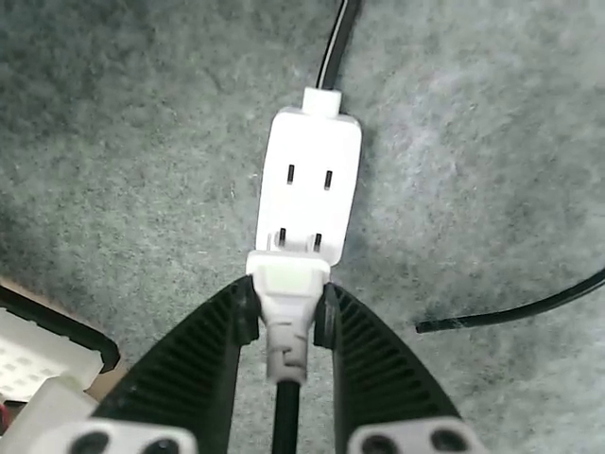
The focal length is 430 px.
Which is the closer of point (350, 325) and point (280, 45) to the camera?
point (350, 325)

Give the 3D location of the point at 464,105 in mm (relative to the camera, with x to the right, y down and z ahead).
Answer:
(50, -40, 139)

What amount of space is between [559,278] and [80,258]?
0.19m

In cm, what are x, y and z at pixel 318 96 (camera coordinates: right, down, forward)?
(0.2, -4.0, 13.0)

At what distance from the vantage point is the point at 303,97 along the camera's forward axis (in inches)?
5.21

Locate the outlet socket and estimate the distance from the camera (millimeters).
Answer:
[310,198], 136 millimeters

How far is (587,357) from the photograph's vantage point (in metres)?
0.19

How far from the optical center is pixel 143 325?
19.4 cm

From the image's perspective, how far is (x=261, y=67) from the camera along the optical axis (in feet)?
0.45

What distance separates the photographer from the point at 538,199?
0.15 m

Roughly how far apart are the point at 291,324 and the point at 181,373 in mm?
38

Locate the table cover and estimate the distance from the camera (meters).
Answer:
[492,141], 0.144 meters

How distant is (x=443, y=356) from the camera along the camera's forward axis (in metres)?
0.19

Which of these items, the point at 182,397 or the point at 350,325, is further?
the point at 350,325

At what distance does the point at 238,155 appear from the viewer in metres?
0.15

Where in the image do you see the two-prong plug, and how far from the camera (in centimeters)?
[288, 295], 12.4 centimeters

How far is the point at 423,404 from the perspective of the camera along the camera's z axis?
0.272 ft

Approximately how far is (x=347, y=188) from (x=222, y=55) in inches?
2.28

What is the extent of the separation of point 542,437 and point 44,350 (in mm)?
240
